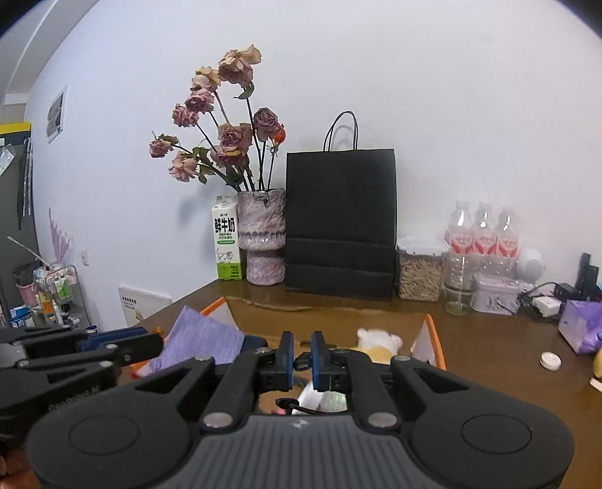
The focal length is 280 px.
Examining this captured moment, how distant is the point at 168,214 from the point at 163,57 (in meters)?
0.653

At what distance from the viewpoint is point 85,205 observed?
116.3 centimetres

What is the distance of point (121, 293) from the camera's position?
1203 millimetres

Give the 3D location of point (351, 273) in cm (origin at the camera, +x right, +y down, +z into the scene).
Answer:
(11.1, 0.4, 62.1)

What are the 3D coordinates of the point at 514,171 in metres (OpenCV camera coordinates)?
(0.522, -0.245, 0.505)

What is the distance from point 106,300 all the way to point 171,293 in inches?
25.56

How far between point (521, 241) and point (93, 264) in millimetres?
1883

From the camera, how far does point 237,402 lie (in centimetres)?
6.3

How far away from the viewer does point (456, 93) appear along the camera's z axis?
1.646ft

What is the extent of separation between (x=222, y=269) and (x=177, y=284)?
0.361m

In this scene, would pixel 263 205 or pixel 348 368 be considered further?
pixel 263 205

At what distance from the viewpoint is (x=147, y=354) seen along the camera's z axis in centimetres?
17.2

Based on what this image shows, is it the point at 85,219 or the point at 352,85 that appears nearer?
the point at 352,85

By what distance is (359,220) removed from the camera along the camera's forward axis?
58.8 centimetres

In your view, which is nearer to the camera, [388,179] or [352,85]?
[388,179]

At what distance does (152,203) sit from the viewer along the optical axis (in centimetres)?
95.5

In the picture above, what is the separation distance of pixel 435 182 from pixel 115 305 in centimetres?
155.9

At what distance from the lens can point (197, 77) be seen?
49.2 centimetres

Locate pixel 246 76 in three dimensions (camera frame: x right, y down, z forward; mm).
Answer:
(-102, -361, 418)

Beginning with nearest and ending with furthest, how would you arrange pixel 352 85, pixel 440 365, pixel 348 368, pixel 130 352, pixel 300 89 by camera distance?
pixel 348 368 < pixel 130 352 < pixel 440 365 < pixel 352 85 < pixel 300 89

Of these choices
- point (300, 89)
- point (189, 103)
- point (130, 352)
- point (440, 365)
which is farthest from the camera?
point (300, 89)

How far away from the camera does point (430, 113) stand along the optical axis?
0.546 meters

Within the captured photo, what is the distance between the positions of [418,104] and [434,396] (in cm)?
70.3
